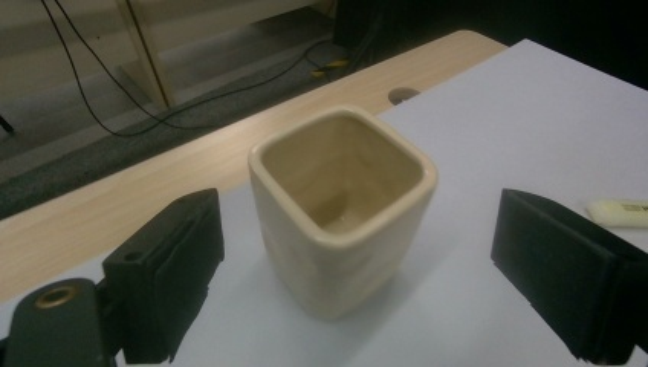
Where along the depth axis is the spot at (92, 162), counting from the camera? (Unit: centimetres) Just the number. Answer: 121.5
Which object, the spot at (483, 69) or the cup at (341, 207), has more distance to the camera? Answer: spot at (483, 69)
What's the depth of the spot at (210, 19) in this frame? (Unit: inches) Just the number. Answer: 51.4
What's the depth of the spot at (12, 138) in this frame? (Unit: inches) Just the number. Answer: 50.2
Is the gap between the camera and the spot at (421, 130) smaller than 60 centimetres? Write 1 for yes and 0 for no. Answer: 1
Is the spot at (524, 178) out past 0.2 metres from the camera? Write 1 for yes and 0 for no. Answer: 1
